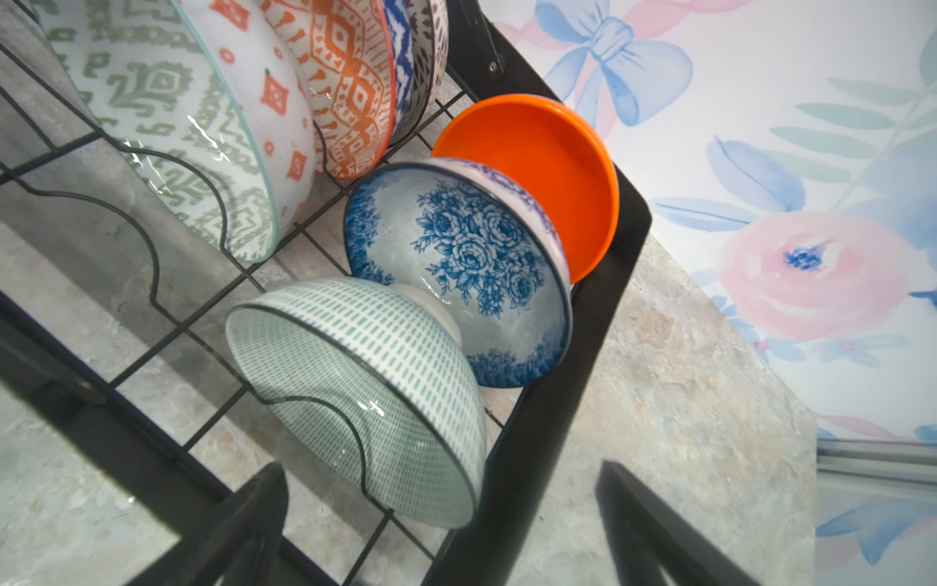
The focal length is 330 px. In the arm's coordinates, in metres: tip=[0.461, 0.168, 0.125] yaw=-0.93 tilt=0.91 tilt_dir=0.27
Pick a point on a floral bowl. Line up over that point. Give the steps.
Floral bowl: pixel (471, 264)
Spot straight below the gripper: (450, 480)
Offset right in the picture ≈ 0.044 m
Offset up in the picture ≈ 0.101 m
Picture right, in the arm's axes = (cos(yaw), sin(yaw)) = (cos(-0.93), sin(-0.93)) = (0.598, -0.802)
Picture up, in the arm's axes = (-sin(yaw), cos(yaw)) = (0.802, 0.598)
Move = offset right × picture right + offset up × picture up = 0.044 × (0.598, -0.802) + 0.101 × (0.802, 0.598) = (0.107, 0.025) m
Goal = tip + move = (0.461, 0.168) + (0.107, 0.025) = (0.568, 0.193) m
Distance to move = √(0.107² + 0.025²) = 0.110 m
Lined up before the move (within 0.02 m)? 0.110 ≥ 0.02, so no
